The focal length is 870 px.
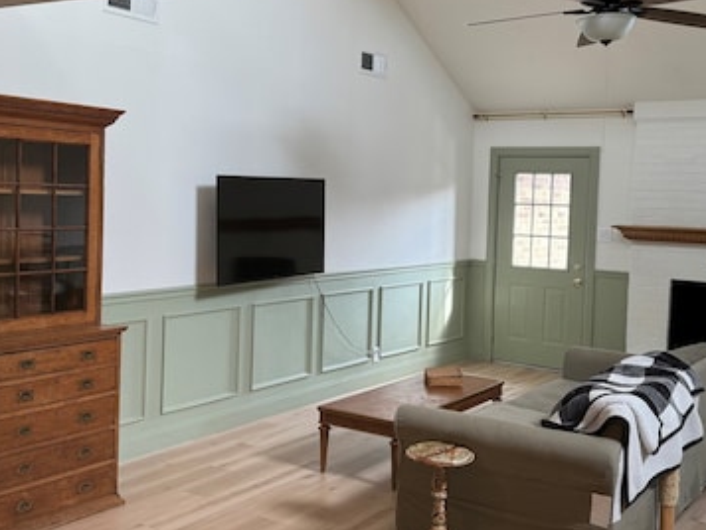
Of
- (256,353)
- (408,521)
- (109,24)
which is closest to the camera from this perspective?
(408,521)

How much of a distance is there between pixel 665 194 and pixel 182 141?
165 inches

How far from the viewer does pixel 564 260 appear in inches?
315

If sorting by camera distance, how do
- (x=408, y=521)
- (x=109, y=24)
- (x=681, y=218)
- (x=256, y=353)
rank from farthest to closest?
(x=681, y=218)
(x=256, y=353)
(x=109, y=24)
(x=408, y=521)

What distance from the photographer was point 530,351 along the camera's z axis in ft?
26.9

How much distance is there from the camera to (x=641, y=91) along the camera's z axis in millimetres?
7254

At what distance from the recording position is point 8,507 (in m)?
4.01

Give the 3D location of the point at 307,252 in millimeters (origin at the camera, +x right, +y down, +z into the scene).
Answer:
(-323, -96, 6173)

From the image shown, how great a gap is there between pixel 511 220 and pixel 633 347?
65.3 inches

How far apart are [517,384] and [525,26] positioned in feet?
9.84

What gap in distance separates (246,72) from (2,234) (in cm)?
227

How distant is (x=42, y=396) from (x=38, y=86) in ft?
5.38

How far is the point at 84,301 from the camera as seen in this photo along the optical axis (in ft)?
14.3

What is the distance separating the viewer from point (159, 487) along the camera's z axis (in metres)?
4.77

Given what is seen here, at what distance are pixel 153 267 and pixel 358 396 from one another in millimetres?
1465

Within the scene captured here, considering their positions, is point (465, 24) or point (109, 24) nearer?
point (109, 24)

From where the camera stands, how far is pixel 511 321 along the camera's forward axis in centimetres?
831

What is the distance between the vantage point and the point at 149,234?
17.0ft

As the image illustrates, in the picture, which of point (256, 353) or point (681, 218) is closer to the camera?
point (256, 353)

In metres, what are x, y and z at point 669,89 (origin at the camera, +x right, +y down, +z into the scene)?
(2.63, -1.46, 7.09)

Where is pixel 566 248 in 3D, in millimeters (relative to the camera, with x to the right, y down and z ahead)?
(1982, -160, 7999)

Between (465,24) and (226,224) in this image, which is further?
(465,24)

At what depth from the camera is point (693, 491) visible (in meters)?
4.70
